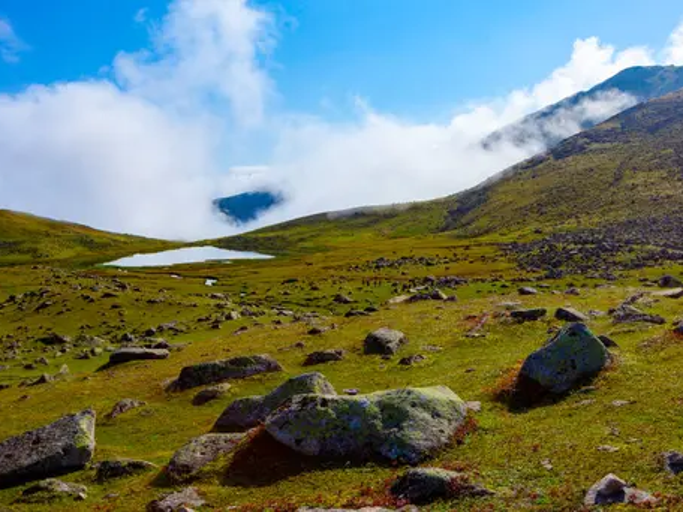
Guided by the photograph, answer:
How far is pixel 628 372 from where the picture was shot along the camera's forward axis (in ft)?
101

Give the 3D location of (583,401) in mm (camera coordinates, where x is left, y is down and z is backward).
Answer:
(-12780, 7728, -28314)

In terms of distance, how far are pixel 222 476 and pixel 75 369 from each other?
50703 mm

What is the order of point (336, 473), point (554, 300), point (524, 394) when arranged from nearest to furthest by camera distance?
point (336, 473)
point (524, 394)
point (554, 300)

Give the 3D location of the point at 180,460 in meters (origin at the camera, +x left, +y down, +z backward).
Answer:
(7.70, 9.84, -26.67)

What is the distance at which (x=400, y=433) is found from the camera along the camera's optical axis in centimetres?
2455

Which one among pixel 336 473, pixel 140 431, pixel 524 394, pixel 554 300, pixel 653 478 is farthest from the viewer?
pixel 554 300

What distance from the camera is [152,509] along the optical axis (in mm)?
22743

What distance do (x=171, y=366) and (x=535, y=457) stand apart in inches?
1701

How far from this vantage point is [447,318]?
6125 cm

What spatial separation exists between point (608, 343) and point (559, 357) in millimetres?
8272

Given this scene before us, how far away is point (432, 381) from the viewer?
38.6m

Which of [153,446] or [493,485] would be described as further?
[153,446]

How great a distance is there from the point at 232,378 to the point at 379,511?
2907 centimetres

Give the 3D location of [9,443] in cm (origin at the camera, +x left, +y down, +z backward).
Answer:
(1803, 1026, -3069)

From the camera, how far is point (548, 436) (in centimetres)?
2411

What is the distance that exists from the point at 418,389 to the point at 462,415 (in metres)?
2.42

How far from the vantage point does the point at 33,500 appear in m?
25.9

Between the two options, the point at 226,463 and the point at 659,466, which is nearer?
the point at 659,466

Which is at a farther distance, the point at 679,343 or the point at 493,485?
the point at 679,343

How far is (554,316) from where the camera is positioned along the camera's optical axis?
5220cm

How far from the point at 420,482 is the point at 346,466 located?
16.1 ft

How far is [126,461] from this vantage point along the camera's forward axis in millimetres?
28560
